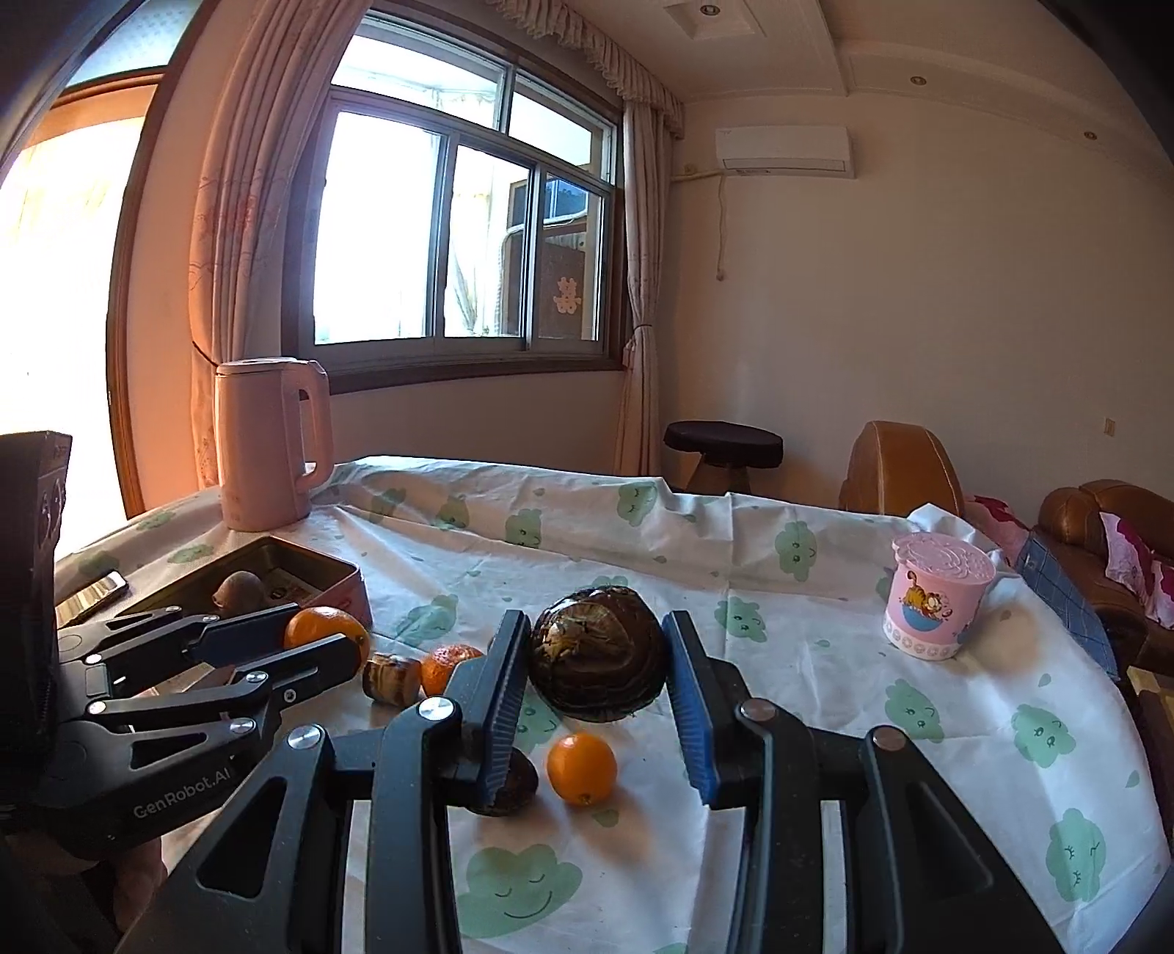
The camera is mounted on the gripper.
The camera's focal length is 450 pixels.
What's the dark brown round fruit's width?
3.4 cm.
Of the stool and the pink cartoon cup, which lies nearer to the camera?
The pink cartoon cup.
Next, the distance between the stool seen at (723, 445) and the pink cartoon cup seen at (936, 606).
180.0 cm.
